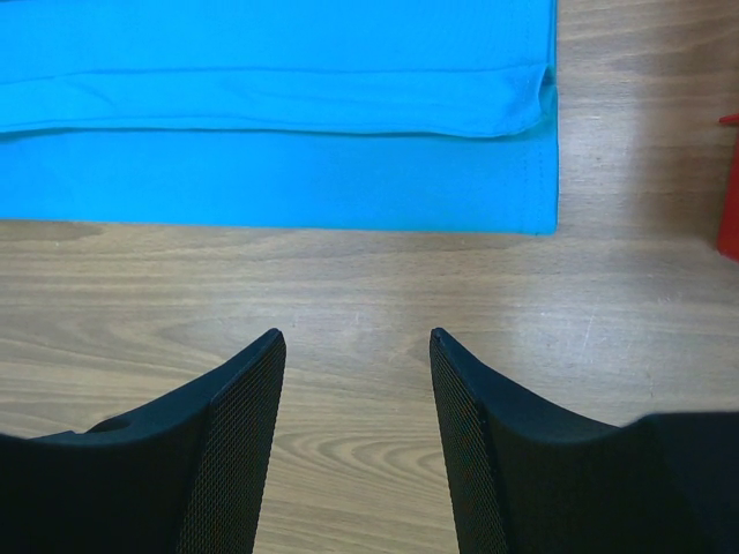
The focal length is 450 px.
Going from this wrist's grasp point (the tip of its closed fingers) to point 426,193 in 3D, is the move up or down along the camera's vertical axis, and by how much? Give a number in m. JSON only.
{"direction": "up", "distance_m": 0.063}

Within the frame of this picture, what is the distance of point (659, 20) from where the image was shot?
0.625ft

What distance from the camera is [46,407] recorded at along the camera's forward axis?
0.320 meters

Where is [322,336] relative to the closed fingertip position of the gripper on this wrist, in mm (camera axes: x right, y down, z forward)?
(-22, 13, 110)

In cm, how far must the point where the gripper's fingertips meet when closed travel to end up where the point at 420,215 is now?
10.1

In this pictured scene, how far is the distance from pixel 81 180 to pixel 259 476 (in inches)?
9.27

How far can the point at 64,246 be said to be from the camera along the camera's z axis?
285 mm

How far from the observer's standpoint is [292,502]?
0.290 metres

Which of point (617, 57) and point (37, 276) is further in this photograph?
point (37, 276)

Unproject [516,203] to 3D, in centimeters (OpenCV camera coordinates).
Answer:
(6.9, -3.7, 21.8)

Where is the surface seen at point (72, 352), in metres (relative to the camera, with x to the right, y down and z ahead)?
(-0.203, 0.049, 0.303)

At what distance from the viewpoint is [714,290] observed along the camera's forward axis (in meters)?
0.209

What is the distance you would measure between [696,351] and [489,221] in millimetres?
118

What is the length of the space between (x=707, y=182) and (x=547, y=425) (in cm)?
18.9

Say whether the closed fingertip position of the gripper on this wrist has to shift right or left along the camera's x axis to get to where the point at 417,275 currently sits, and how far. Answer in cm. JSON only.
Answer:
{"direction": "right", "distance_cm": 3.0}

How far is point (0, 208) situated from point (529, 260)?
320mm

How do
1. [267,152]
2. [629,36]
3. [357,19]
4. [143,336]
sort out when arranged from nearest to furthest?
[629,36] → [357,19] → [267,152] → [143,336]

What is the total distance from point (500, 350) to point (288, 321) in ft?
0.390

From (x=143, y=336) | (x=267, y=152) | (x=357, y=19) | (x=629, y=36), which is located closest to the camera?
(x=629, y=36)

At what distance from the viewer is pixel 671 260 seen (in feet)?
0.689

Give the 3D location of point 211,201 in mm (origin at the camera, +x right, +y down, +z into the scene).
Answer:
(-90, -44, 253)

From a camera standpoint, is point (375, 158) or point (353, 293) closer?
point (375, 158)

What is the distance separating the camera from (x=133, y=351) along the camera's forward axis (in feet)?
0.956

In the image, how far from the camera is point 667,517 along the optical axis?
0.115 ft

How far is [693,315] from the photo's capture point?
8.39 inches

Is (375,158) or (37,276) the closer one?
(375,158)

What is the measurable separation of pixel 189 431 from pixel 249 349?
0.053 m
